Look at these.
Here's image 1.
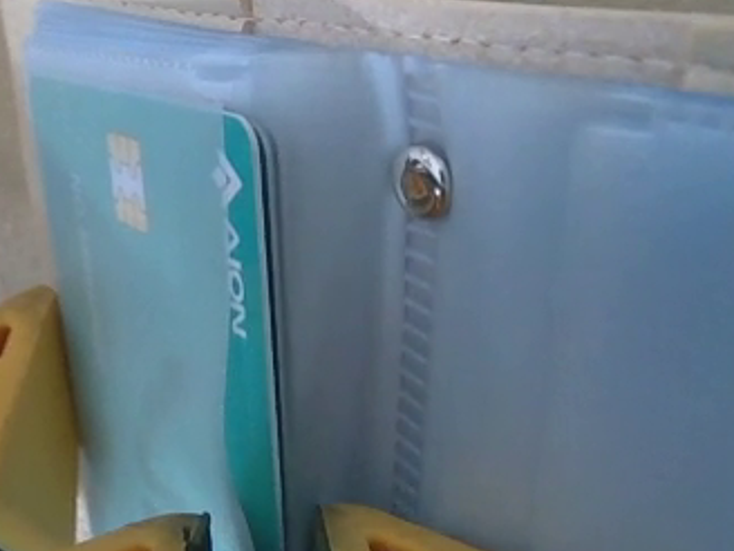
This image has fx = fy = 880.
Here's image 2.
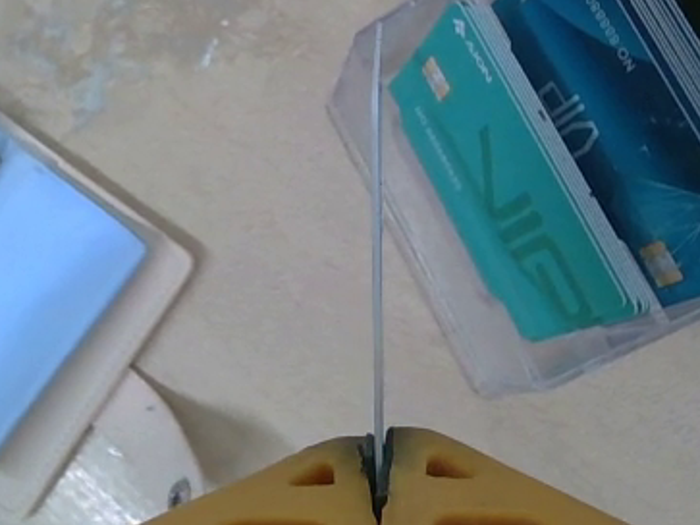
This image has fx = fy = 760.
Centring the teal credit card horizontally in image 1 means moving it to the right.
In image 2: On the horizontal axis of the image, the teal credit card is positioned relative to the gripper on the right.
